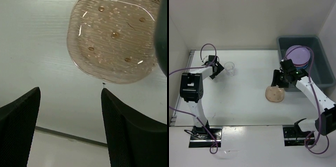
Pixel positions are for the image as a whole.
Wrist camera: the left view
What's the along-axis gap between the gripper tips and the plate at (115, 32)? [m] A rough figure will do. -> 0.13 m
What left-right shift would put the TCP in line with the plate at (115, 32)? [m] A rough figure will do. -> Right 0.06 m
